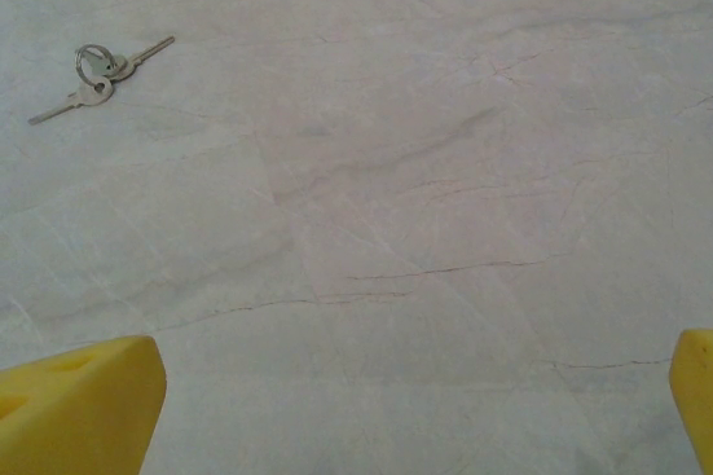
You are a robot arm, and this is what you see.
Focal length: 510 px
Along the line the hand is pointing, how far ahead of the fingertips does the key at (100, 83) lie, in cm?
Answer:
17.0 cm
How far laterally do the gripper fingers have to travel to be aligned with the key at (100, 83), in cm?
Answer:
15.2 cm left
